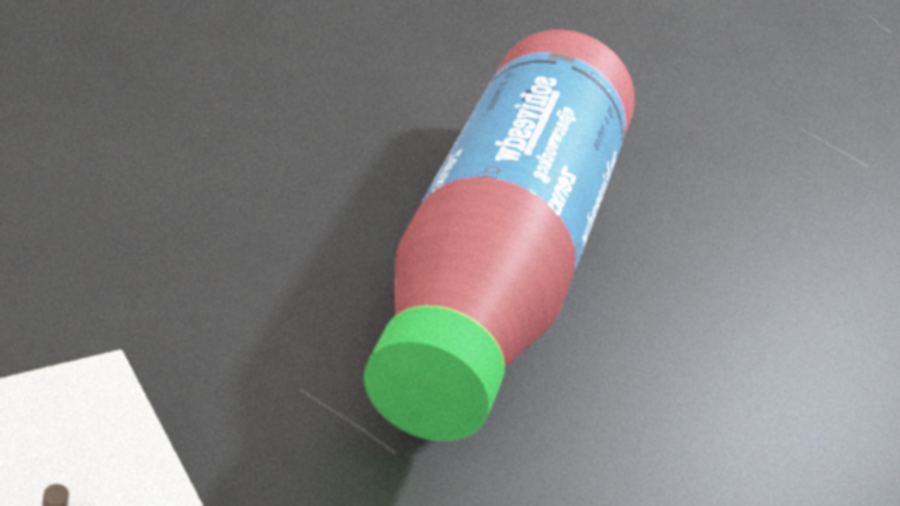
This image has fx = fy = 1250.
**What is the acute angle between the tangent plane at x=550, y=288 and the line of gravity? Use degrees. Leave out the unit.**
30

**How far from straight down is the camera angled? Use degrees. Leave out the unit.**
50

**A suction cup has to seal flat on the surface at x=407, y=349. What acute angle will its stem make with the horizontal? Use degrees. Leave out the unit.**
1

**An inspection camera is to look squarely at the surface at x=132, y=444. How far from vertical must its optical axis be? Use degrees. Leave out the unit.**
0

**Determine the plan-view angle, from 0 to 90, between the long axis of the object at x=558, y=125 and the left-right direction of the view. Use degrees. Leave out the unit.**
72

